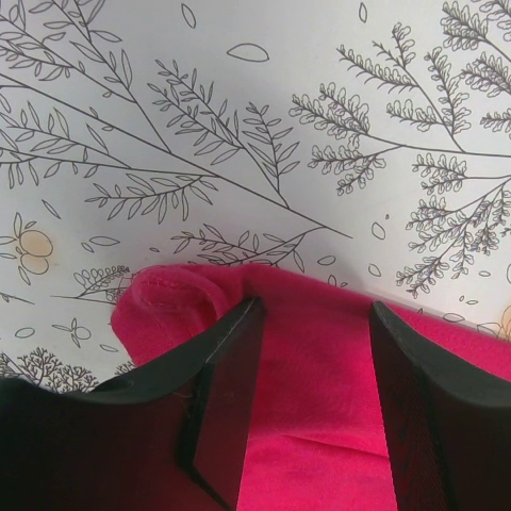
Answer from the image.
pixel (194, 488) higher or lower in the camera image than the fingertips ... Lower.
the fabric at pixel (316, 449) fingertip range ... 6 centimetres.
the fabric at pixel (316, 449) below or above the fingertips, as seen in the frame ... Below.
